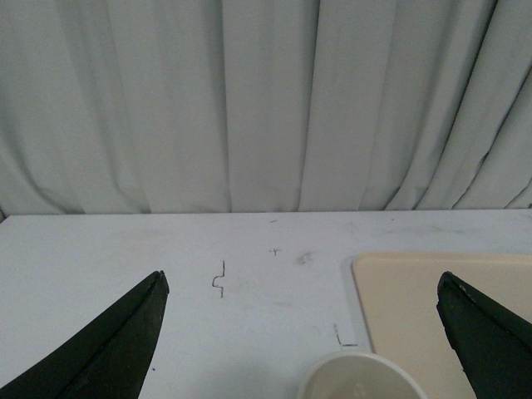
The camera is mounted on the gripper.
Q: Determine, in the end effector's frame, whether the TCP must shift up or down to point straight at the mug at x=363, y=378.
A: Down.
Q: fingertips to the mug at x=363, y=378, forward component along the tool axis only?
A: 3.4 in.
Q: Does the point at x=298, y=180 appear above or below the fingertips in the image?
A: Above.
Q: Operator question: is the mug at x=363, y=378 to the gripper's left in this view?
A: no
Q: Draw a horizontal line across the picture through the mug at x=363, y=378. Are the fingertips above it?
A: Yes.
